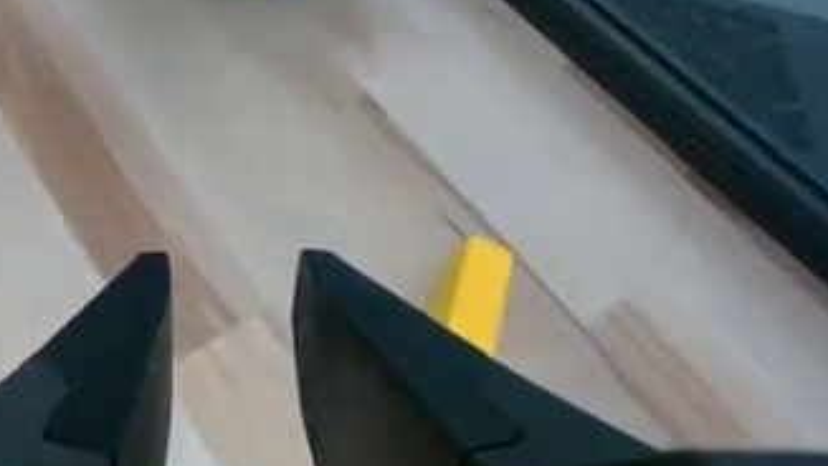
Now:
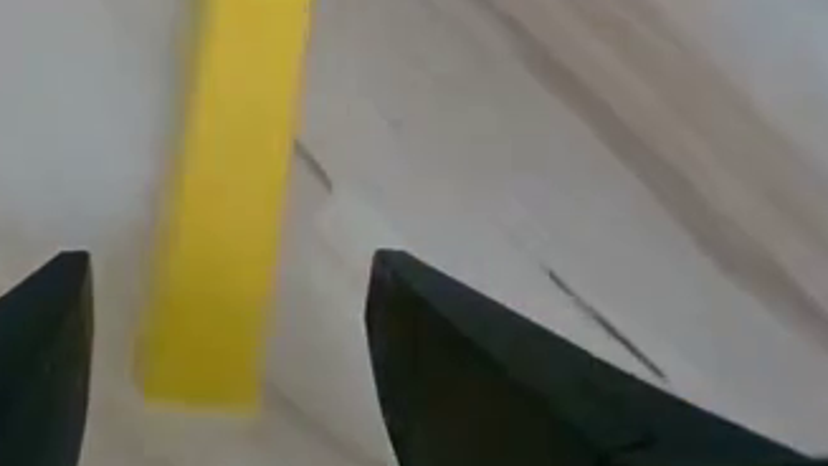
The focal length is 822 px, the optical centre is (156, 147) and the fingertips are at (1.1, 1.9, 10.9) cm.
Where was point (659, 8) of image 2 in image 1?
[690, 365]
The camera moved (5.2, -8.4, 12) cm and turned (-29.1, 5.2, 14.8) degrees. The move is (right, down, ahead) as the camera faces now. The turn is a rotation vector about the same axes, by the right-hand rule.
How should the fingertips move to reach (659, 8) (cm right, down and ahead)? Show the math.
Same point in image 1: (690, 365)
Lens distortion: small
Corrected for the turn = (690, 365) rotated by (29.1, -5.2, -14.8) degrees = (589, -192)
Shift in y = -192 - 8 = -200 px
Pixels from centre = -192 - 147 = -339 px
Depth = (focal length * move down - pixels from centre * move ahead) / shift = (822 * (-8.4) - (-339) * 12) / (-200) = (-6904.8 - (-4068)) / (-200) = -2836.8 / (-200) = 14.2 cm
Right of the camera = (x - centre x) * depth / focal length = (659 - 156) * 14.2 / 822 = 8.7 cm
Down from the camera = (y - centre y) * depth / focal length = (8 - 147) * 14.2 / 822 = -2.4 cm
From the fingertips = (right, down, depth) - fingertips = (8.7, -2.4, 14.2) - (1.1, 1.9, 10.9) = (7.6, -4.3, 3.3) cm
Would the fingertips close on that exact spot? no
